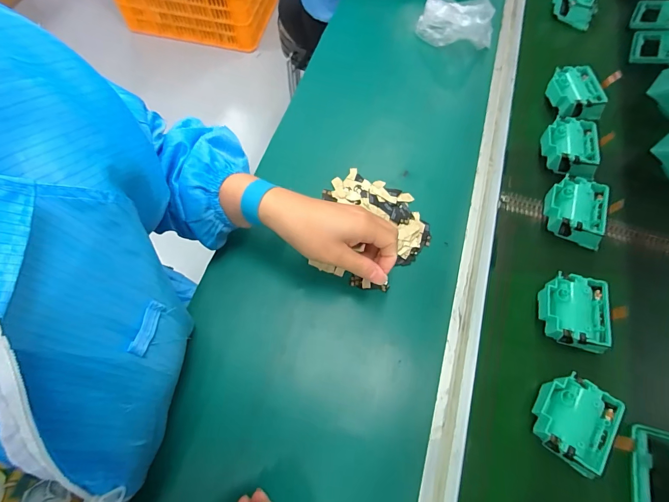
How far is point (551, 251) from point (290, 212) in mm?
348

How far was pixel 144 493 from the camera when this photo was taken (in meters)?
0.363

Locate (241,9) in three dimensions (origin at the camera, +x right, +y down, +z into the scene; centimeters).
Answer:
(-39.5, -102.4, 144.6)

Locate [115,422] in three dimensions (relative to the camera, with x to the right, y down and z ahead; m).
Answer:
(-0.152, 0.119, 0.237)

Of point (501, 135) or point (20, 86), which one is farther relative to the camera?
point (501, 135)

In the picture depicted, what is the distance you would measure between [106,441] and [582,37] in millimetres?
911

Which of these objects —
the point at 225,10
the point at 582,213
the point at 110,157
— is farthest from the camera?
the point at 225,10

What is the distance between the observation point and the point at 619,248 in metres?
0.452

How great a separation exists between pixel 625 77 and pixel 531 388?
0.589 metres

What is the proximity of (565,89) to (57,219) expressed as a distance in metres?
0.650

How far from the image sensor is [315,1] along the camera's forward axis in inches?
31.26

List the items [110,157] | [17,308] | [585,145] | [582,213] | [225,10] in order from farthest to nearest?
[225,10] → [585,145] → [582,213] → [110,157] → [17,308]

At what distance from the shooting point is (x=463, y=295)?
0.418 meters

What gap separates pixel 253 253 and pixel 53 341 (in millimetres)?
258

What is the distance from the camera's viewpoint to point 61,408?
0.671 feet

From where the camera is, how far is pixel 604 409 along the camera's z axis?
1.116 ft

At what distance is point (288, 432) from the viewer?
0.456m

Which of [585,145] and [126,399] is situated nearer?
[126,399]

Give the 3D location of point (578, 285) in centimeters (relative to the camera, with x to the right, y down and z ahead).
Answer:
(27.7, 3.9, 38.7)

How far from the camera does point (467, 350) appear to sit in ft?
1.253

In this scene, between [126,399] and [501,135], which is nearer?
[126,399]

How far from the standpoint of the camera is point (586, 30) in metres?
0.636

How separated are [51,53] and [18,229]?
12.3cm
